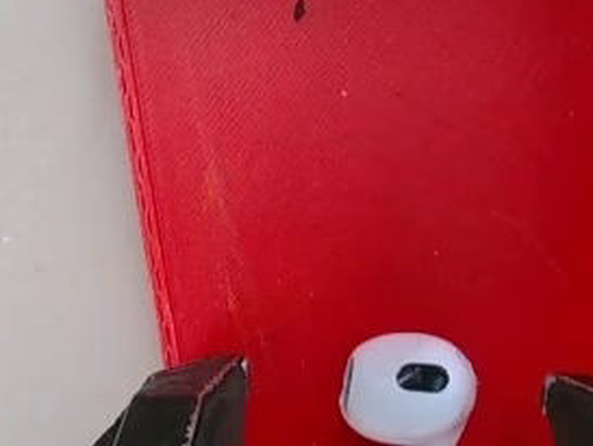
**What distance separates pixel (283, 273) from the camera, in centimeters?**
The depth is 11.8 cm.

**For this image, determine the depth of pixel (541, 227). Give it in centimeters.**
Close to 12.2 cm.

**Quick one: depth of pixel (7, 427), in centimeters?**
11.7 cm from the camera.

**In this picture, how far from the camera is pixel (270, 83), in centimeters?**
It's about 11.8 cm away.

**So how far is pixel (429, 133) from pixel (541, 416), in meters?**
Around 0.044 m.

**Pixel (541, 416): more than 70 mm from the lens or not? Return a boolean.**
true

